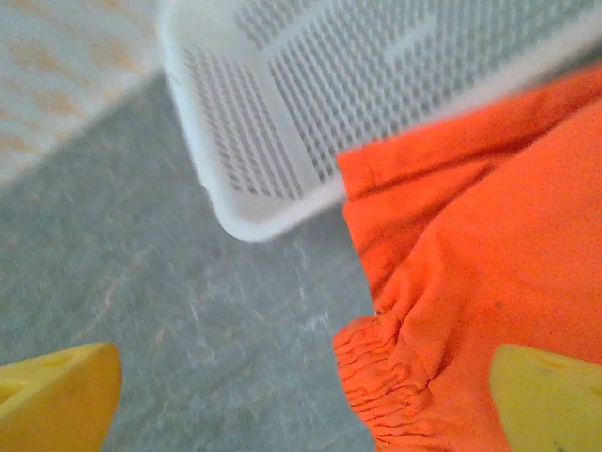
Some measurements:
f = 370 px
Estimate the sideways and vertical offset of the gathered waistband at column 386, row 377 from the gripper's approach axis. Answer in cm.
Move 3.8 cm to the right and 6.9 cm down.
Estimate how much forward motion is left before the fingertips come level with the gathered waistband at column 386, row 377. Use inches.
I'd say 2.2 in.
